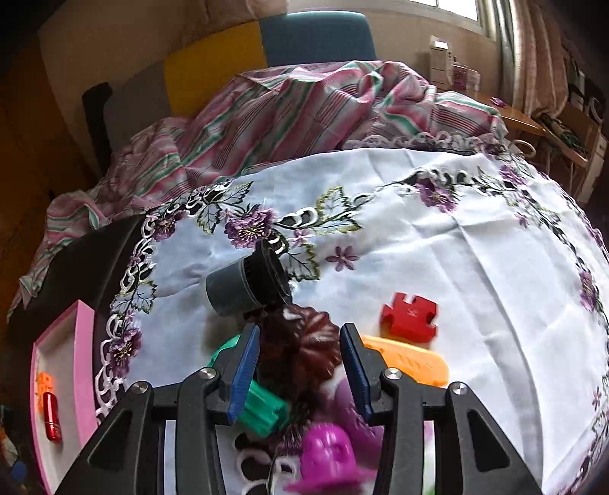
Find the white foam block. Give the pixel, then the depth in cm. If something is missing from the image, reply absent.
absent
Give the pixel coordinates of a magenta toy. If something is missing from the image, reply absent.
(327,453)
Say the depth of the grey-black cylinder. I need it in cm. If something is missing from the image, reply absent.
16.8
